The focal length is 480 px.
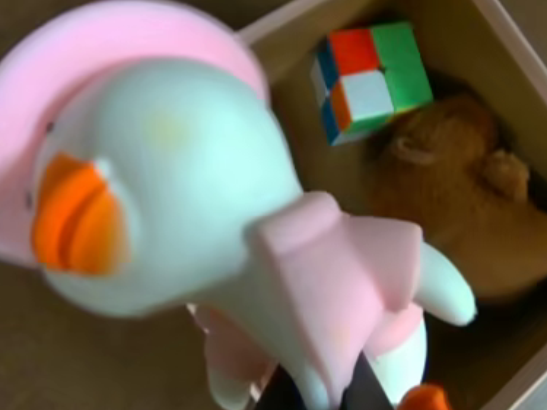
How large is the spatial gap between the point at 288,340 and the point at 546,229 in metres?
0.185

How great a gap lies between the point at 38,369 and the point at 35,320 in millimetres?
26

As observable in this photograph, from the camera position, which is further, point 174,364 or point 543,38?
point 543,38

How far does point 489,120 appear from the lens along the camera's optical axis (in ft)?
0.769

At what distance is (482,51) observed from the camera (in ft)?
0.738

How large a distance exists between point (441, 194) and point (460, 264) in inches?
1.38

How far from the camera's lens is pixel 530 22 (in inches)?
12.77

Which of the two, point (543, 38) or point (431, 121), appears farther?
point (543, 38)

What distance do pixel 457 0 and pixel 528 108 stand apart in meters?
0.063

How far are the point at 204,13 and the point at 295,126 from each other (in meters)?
0.091

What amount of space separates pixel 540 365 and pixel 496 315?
0.198ft

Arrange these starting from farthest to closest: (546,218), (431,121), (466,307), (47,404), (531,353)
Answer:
(47,404) → (431,121) → (546,218) → (531,353) → (466,307)

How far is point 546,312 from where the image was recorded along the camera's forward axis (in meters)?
0.221

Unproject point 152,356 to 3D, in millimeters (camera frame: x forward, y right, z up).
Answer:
(267, -65, -83)

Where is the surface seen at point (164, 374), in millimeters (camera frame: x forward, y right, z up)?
(267, -59, -92)

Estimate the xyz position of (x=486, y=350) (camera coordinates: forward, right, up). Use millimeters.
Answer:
(234, 110, -76)

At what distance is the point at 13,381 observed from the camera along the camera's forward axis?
26.0cm

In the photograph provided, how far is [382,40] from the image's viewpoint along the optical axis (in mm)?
251

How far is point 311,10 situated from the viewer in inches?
8.26

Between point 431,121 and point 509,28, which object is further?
point 431,121

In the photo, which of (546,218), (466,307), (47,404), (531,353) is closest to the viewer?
(466,307)

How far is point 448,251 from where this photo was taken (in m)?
0.218

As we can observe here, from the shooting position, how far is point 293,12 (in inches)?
8.08
